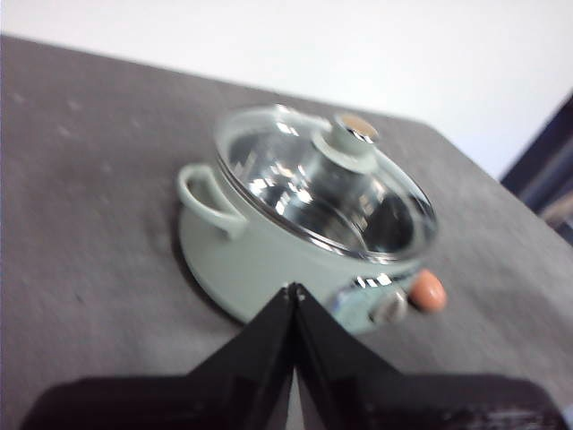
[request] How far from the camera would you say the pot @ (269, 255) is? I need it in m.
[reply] ~0.319 m
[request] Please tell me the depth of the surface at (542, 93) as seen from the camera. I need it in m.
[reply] ~1.288 m
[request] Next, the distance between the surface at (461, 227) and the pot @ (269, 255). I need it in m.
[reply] ~0.546 m
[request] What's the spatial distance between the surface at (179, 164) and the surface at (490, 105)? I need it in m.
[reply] ~1.028 m
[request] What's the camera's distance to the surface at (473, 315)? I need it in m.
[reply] ~0.561 m
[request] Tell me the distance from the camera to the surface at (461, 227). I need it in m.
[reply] ~0.754 m
